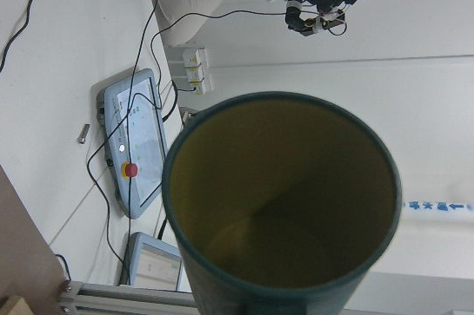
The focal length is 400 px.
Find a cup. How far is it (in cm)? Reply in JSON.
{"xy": [282, 187], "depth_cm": 18.2}
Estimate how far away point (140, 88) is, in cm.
91.5
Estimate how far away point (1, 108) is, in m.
0.570
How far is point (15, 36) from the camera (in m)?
0.595
